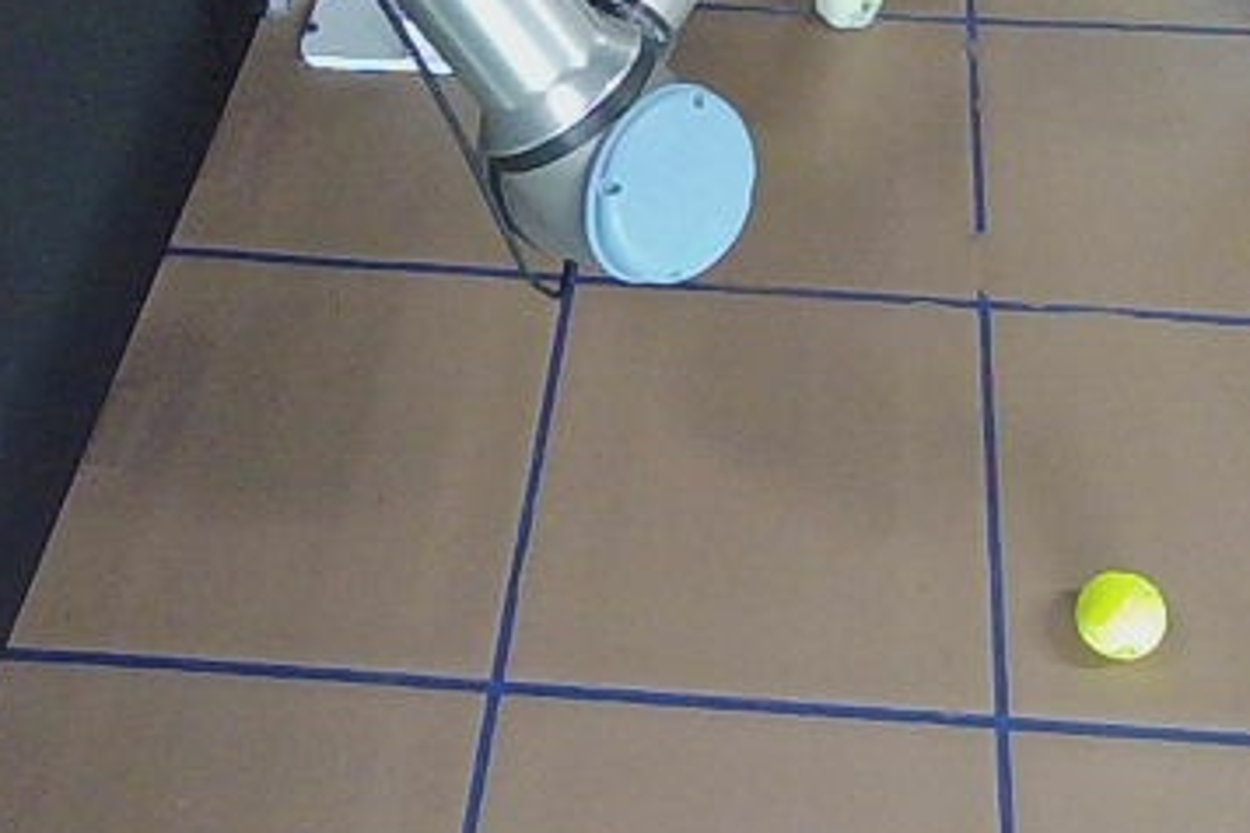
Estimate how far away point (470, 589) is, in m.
1.073
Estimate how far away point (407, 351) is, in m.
1.206
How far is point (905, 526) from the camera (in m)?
1.104
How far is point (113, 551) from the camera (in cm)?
108.9
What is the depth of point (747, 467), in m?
1.136
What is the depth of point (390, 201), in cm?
131.4
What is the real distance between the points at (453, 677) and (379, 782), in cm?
9.4
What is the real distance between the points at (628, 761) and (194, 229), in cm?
69.8
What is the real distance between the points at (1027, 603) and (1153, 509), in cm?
14.9
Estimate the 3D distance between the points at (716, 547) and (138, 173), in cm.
78.4
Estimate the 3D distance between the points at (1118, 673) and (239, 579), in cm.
72.3
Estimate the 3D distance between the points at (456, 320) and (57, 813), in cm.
51.3
